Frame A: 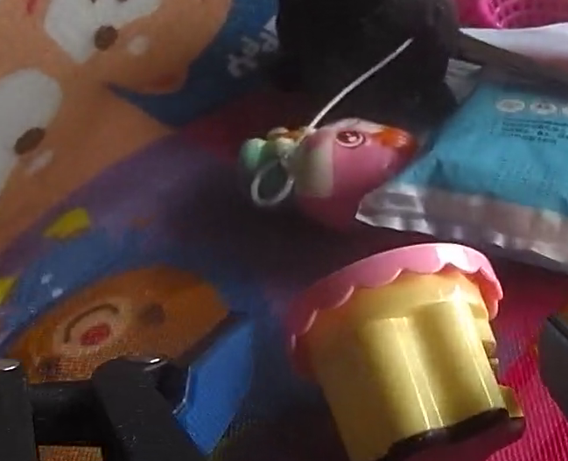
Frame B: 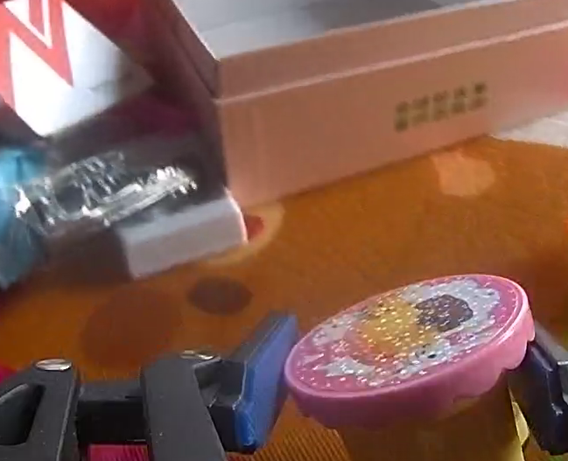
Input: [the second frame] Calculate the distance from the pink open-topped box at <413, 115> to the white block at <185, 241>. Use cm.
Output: 11.0
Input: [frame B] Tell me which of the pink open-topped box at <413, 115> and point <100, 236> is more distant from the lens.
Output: pink open-topped box at <413, 115>
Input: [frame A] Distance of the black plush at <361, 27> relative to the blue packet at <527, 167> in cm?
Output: 10.7
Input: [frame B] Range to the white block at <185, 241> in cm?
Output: 24.3
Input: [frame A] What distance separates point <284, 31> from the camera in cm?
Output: 29.2
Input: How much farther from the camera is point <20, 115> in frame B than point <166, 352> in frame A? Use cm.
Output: 3.5
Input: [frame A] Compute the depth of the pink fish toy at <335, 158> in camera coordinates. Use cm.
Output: 21.0
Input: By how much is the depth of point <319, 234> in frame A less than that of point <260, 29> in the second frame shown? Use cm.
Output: 17.5
